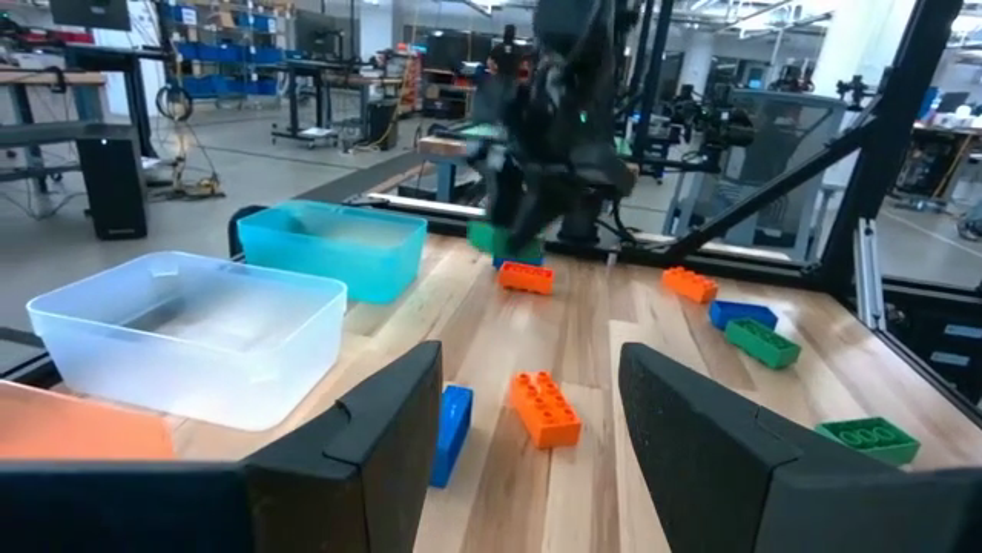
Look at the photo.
lateral correction for the green block at (870,437) = right
in-plane offset from the tool axis to the blue block at (458,397) = left 3.6 cm, down 13.8 cm
the green block at (870,437) ahead of fingertips along the approach axis = 20.7 cm
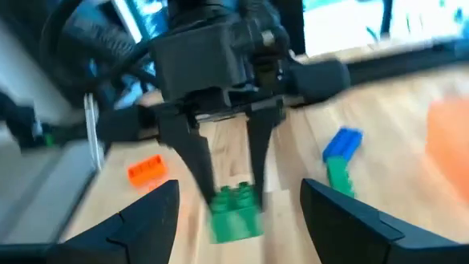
lateral correction for the orange bin at (447,148) = right
the green block at (340,181) ahead of fingertips along the approach axis = 18.5 cm
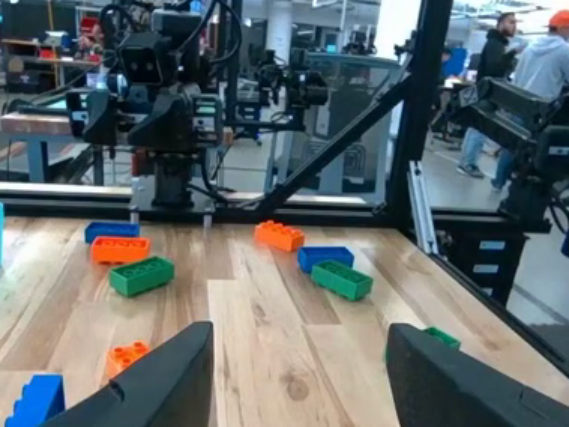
lateral correction for the green block at (346,281) = right
the green block at (346,281) ahead of fingertips along the approach axis = 40.6 cm
